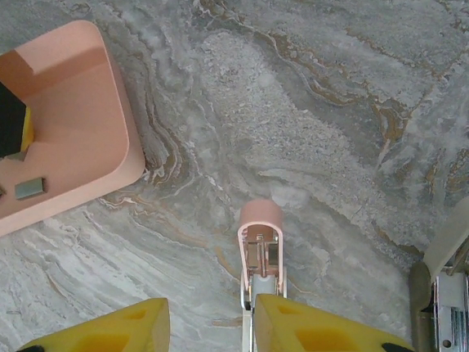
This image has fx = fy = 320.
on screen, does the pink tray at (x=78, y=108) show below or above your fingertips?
above
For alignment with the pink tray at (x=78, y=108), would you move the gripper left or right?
left
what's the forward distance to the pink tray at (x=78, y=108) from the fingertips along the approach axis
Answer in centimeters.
21
